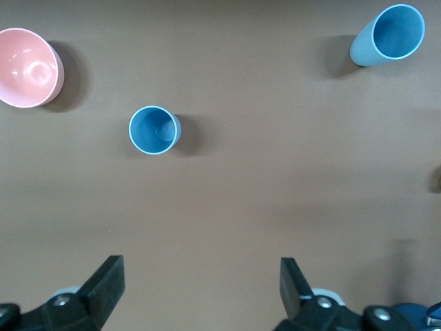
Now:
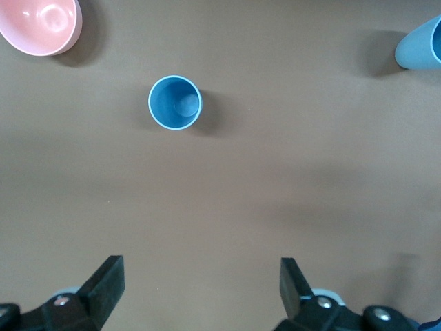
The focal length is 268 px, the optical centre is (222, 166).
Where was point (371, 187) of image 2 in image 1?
[353, 180]
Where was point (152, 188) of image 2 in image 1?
[148, 212]
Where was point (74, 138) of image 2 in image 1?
[70, 176]
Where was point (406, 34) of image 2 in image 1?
[355, 35]
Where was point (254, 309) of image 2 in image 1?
[264, 317]
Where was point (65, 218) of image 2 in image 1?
[71, 253]
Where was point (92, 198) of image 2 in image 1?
[94, 230]
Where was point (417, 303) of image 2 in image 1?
[424, 288]
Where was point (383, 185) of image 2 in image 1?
[365, 176]
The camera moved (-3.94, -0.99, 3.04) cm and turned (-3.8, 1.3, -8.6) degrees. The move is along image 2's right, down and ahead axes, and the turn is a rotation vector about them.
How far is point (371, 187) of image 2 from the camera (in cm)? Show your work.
In image 1: (353, 180)
Lens distortion: small
Corrected for the turn = (353, 180) rotated by (3.8, -1.3, 8.6) degrees = (343, 181)
Parallax in x = 343 - 371 = -28 px
Pixels from centre = 343 - 222 = 121 px
Depth = (focal length * move right - pixels from centre * move ahead) / parallax = (268 * (-3.94) - 121 * 3.04) / (-28) = (-1055.92 - 367.84) / (-28) = -1423.76 / (-28) = 50.8 cm
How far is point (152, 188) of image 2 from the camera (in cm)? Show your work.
In image 1: (148, 212)
Lens distortion: small
Corrected for the turn = (148, 212) rotated by (3.8, -1.3, 8.6) degrees = (137, 182)
Parallax in x = 137 - 152 = -15 px
Pixels from centre = 137 - 222 = -85 px
Depth = (focal length * move right - pixels from centre * move ahead) / parallax = (268 * (-3.94) - (-85) * 3.04) / (-15) = (-1055.92 - (-258.4)) / (-15) = -797.52 / (-15) = 53.2 cm
